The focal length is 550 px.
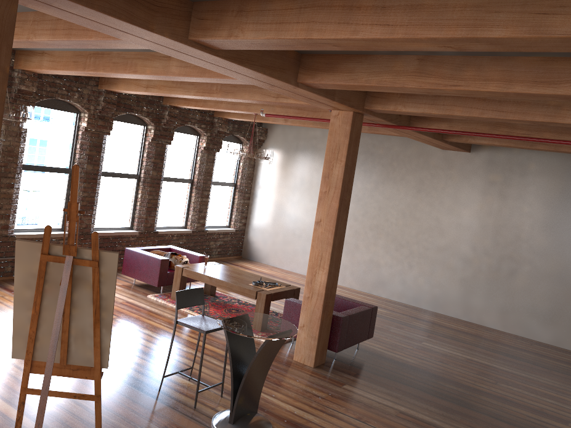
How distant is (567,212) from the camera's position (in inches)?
367

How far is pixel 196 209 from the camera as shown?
1154 cm

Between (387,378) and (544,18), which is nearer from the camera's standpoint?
(544,18)

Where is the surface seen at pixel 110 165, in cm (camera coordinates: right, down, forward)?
(-313, -86, 969)

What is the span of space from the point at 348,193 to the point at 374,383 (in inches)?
87.8

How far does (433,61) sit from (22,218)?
6.83 meters

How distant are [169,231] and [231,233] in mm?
2022

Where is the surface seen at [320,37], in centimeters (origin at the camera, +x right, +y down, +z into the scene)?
(21, -106, 322)

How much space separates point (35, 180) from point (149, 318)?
10.00ft

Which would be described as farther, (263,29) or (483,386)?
(483,386)

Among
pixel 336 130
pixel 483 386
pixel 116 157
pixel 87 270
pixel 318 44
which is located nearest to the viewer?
pixel 318 44

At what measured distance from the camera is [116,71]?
21.1 feet

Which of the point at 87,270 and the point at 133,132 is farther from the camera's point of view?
the point at 133,132

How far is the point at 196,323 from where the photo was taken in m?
5.29

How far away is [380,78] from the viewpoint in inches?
180

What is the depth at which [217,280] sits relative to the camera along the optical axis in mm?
8014

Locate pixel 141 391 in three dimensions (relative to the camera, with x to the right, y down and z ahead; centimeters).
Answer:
(-137, 169, 528)

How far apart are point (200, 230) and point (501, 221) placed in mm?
5990

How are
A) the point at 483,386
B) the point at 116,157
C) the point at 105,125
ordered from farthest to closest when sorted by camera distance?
the point at 116,157
the point at 105,125
the point at 483,386

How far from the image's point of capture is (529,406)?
6.52 m

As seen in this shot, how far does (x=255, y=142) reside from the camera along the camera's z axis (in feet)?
41.3

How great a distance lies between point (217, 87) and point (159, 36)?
387 cm

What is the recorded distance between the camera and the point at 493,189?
9.97 metres
